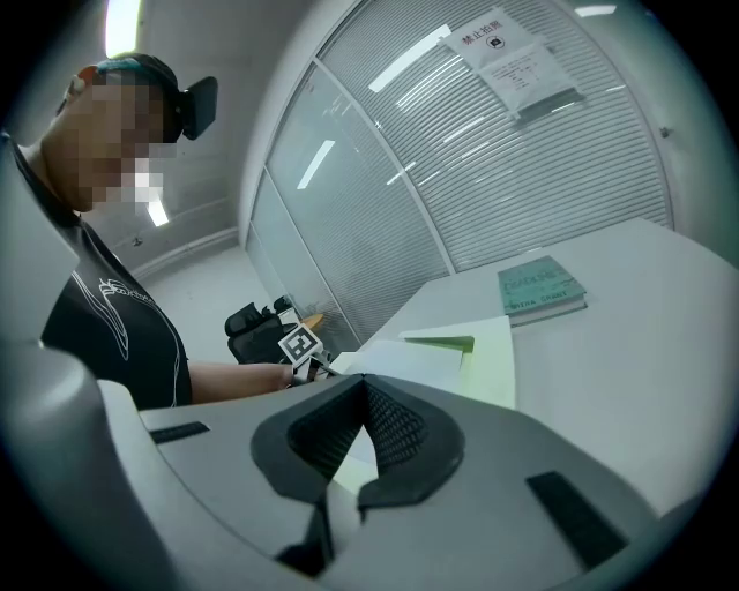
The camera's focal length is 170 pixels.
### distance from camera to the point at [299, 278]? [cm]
approximately 190cm

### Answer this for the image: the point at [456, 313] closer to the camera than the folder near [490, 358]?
no

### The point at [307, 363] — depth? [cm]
approximately 29cm

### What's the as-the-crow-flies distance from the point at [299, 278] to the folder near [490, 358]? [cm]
approximately 197cm

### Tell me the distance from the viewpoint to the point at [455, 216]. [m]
approximately 0.68m

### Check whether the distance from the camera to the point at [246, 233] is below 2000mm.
no

